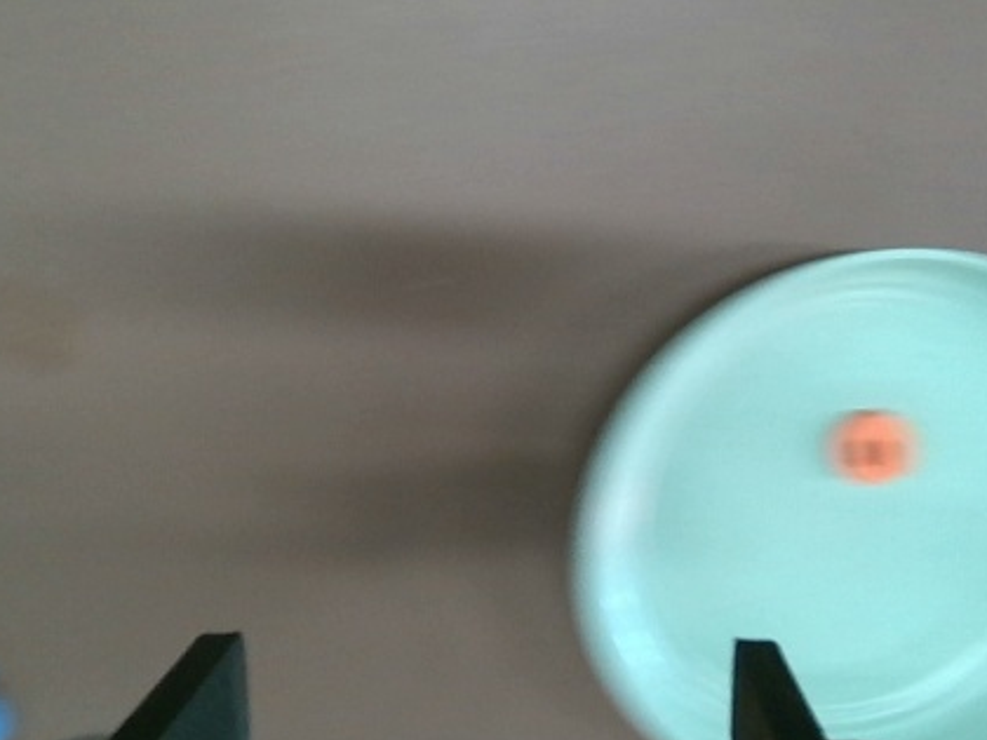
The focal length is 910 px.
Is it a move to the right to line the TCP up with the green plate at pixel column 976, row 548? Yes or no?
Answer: yes
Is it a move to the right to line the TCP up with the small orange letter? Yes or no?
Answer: yes
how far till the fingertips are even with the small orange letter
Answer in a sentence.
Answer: Along where the gripper points, the separation between its tips and the small orange letter is 13.9 cm.
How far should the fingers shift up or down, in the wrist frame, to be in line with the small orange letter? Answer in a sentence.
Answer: Looking through the wrist camera, the vertical separation between the gripper's forward line and the small orange letter is 0.7 cm up.
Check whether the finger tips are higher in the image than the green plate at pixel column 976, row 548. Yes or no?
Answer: No.
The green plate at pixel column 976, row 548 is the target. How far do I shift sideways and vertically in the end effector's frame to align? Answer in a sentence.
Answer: The in-plane displacement from the gripper axis to the green plate at pixel column 976, row 548 amounts to 16.0 cm right and 3.2 cm down.
